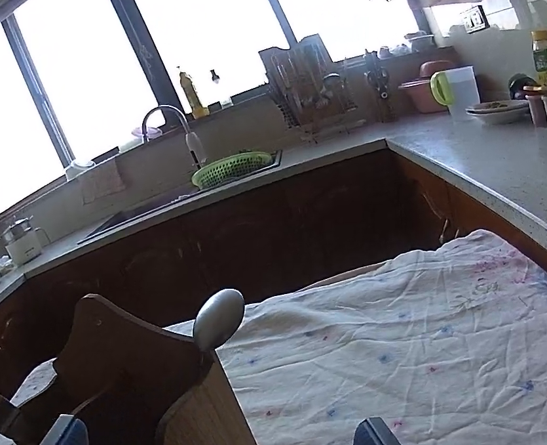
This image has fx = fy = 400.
The spot at pixel (287, 111) lies at roughly 1.53 metres from the camera.
The distance separating the spot at pixel (538, 262) and the spot at pixel (100, 85) is roughly 2.06 metres.
The range from the camera to the spot at pixel (538, 262) is 0.42 metres.
Relative to the camera, the spot at pixel (461, 148) sits at a depth of 0.79 metres.
By my estimate, the spot at pixel (311, 207) is 1.27 metres from the camera.
